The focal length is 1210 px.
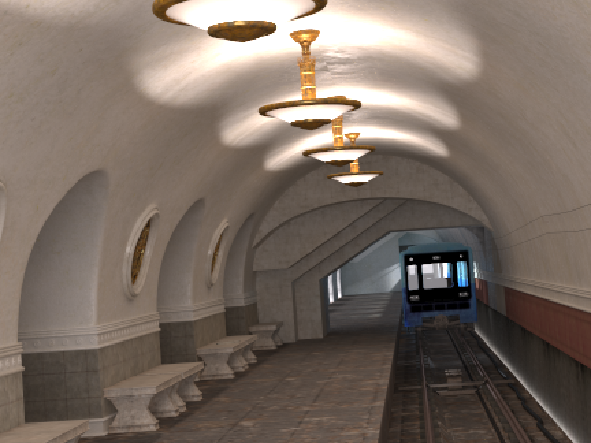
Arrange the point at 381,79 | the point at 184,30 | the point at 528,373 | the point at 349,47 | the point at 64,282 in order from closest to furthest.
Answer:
the point at 184,30, the point at 349,47, the point at 64,282, the point at 381,79, the point at 528,373

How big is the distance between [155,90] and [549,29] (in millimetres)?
4632

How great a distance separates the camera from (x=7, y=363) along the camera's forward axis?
35.2 ft

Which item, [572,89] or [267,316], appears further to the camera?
[267,316]

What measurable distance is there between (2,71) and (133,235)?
6511 millimetres

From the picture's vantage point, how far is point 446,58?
11.9 m

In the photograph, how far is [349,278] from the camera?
63804 millimetres

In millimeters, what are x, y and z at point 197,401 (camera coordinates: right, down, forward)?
(-1324, 2445, 16613)

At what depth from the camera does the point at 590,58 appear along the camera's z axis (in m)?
8.24

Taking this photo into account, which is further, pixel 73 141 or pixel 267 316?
pixel 267 316

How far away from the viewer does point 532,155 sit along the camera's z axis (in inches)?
544

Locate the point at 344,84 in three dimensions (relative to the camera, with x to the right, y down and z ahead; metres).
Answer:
(0.62, -1.75, 15.41)

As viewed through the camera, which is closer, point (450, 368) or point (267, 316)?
point (267, 316)

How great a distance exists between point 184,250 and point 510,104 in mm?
8539

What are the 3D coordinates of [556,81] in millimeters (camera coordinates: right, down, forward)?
(2107, -1133, 9710)

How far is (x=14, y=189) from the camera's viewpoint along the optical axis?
10.2 metres

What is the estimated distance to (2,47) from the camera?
8.16 meters

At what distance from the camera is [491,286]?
101 feet

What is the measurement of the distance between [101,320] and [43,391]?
1.02 metres

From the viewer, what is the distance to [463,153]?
19.7 metres

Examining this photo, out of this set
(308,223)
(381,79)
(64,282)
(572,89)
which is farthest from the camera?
(308,223)

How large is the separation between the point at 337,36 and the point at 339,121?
454 centimetres

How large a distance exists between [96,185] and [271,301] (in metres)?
15.1
